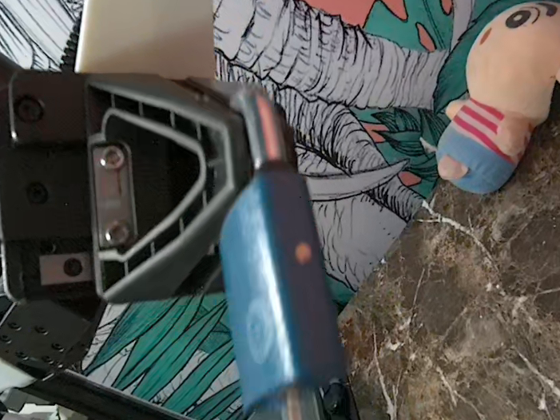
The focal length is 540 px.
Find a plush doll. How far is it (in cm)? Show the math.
Position in the image: (528, 60)
Edge pixels: (467, 60), (540, 122)
Size in pixels = √((540 - 467)² + (122 - 60)²) = 96 px
Actual size ≈ 8.7 cm
Distance = focal length × actual size / size in pixels = 540 × 8.7 / 96 = 48.9 cm
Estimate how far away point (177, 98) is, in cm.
13.3
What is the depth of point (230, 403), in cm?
84.4
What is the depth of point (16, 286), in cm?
17.0
